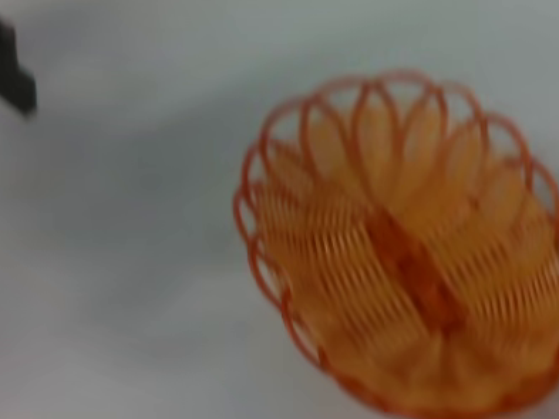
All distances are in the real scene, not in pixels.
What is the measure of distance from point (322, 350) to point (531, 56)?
206 mm

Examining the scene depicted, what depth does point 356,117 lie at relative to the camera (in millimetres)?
399

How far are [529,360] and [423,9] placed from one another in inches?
9.19

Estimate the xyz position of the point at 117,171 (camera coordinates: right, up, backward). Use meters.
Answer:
(-0.084, 0.020, -0.457)

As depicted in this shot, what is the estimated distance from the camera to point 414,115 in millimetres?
391

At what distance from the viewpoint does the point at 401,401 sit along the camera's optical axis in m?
0.321

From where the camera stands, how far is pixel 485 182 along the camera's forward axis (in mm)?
366

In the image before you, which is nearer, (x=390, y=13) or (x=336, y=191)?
(x=336, y=191)

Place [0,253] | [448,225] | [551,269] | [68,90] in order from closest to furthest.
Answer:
[551,269]
[448,225]
[0,253]
[68,90]

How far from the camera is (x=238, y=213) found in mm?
361

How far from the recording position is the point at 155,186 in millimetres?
444

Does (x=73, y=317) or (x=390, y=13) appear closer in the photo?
(x=73, y=317)

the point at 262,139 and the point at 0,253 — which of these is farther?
the point at 0,253

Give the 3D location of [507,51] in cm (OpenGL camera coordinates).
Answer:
(11.9, 8.3, -44.4)

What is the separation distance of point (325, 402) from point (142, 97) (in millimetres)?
217

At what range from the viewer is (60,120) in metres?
0.490

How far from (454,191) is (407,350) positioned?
77 mm

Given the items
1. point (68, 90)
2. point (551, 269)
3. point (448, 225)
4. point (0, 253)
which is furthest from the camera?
point (68, 90)

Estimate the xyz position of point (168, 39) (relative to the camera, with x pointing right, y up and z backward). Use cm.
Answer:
(-6.4, 10.0, -51.2)

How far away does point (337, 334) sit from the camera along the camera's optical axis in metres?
0.350

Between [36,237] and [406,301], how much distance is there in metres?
0.193

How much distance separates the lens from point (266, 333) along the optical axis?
37.7 cm

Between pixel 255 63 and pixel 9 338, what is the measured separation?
0.194 meters
